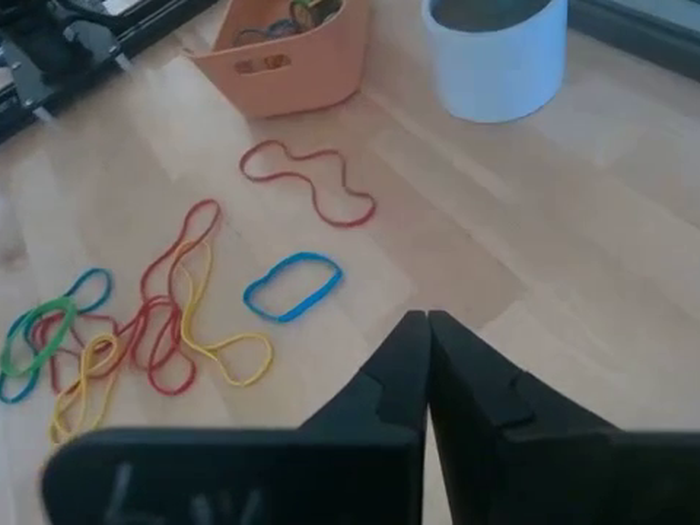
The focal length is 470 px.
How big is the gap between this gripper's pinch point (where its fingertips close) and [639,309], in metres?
0.198

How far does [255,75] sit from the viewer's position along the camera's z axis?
379mm

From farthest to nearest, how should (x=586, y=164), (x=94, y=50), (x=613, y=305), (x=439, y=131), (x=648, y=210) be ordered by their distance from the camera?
(x=94, y=50) > (x=439, y=131) > (x=586, y=164) > (x=648, y=210) > (x=613, y=305)

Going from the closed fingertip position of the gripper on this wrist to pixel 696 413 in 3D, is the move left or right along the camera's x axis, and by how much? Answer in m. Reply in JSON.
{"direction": "right", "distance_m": 0.149}

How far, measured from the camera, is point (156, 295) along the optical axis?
0.363 m

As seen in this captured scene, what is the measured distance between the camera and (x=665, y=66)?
12.70 inches

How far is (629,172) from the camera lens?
291 mm

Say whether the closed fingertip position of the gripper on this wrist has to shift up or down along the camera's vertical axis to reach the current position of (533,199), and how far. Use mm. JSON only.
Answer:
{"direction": "up", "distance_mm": 60}

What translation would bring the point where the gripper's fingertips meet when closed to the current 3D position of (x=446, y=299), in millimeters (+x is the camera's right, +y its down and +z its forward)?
(42, 5, 179)

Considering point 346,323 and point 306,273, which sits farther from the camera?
point 306,273

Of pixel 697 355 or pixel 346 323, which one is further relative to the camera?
pixel 346 323

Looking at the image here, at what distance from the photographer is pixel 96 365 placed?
0.342 meters

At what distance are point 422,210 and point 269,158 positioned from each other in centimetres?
15.1

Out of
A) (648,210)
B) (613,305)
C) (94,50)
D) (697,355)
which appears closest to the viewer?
(697,355)

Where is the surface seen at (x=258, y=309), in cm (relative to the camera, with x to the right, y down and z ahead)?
(-6.1, 3.2, 32.7)

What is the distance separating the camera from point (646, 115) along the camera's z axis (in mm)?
309

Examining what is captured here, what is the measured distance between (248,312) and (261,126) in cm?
18.8

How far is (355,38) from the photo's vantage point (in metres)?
0.380

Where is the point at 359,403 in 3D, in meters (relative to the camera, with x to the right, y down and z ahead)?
(0.001, 0.019, 0.064)

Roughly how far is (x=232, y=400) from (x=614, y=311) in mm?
231

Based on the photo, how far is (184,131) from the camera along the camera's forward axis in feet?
1.524

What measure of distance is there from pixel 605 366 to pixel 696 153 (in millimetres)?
156

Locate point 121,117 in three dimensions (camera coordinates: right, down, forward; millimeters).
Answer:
(-241, -154, 514)

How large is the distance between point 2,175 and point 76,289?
230 millimetres

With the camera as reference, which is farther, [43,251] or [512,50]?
[43,251]

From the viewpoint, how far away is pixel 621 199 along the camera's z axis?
0.932 feet

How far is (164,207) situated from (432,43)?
0.256 meters
